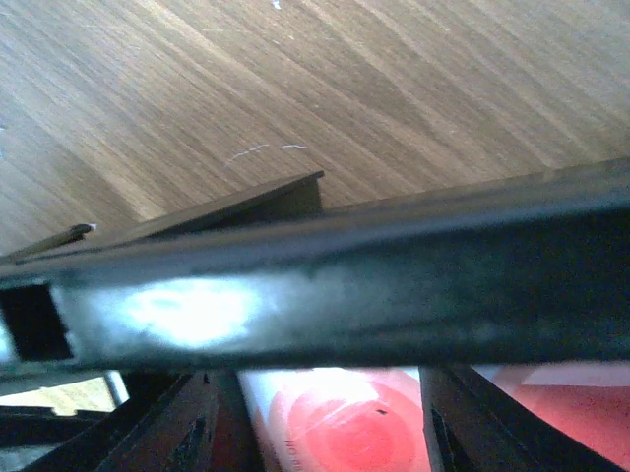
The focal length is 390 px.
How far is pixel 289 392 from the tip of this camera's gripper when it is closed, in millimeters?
26

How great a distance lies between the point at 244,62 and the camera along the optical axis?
0.100 meters

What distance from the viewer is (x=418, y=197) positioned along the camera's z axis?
0.094m

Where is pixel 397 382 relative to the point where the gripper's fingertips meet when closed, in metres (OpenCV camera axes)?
(0.021, 0.006, 0.009)

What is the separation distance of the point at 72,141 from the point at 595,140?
144 millimetres

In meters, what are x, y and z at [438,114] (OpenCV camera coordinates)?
(0.029, -0.029, 0.091)

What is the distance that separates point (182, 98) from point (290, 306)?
99 millimetres

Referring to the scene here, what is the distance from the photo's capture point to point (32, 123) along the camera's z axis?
0.123 metres

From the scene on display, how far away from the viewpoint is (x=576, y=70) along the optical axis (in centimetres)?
8.1

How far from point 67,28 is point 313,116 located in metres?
0.079

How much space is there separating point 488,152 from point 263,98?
0.190ft

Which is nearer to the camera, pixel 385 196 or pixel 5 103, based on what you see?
pixel 385 196

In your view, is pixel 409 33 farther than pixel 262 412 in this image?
No

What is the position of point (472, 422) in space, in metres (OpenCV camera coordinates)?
(0.028, 0.034, 0.070)

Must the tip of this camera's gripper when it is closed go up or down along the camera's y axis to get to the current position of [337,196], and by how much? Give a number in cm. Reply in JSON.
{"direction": "up", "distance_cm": 4.4}

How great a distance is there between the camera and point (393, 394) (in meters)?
0.105

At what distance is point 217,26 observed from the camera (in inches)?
3.90

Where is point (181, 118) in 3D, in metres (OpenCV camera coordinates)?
(-0.038, -0.034, 0.109)

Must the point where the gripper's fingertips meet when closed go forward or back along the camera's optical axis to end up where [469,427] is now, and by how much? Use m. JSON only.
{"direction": "back", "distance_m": 0.024}

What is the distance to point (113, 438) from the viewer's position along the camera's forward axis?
0.187 feet

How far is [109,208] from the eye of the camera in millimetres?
124

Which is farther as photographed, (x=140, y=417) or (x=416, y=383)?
(x=416, y=383)

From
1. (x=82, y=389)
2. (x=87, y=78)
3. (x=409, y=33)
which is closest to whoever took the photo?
(x=409, y=33)

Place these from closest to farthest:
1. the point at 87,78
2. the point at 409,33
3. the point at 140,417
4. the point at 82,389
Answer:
the point at 140,417 < the point at 409,33 < the point at 87,78 < the point at 82,389

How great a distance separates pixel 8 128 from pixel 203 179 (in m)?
0.073

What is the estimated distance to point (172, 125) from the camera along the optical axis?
0.110 metres

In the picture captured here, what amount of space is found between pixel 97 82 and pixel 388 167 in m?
0.089
